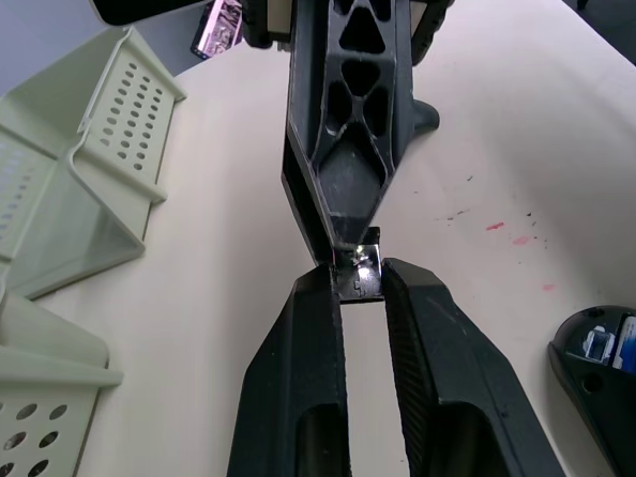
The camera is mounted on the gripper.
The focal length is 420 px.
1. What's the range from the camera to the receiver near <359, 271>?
Its depth is about 9.6 cm.
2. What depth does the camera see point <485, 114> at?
32.9 cm from the camera.
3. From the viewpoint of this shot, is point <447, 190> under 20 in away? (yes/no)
yes
